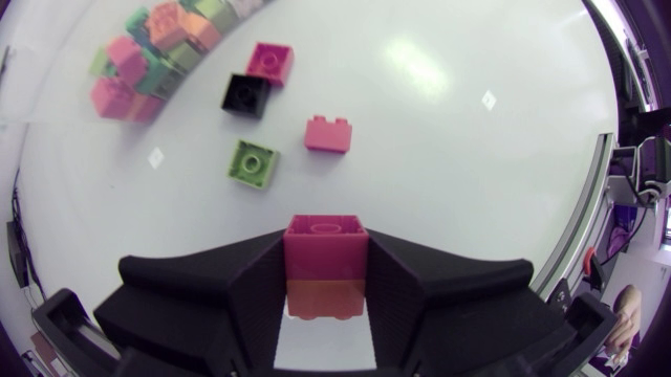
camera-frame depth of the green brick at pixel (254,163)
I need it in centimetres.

18.3 centimetres

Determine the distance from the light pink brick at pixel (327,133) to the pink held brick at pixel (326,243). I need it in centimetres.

9.2 centimetres

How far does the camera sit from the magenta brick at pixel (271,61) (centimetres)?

18.0 centimetres

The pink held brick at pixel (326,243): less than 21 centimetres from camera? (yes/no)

yes

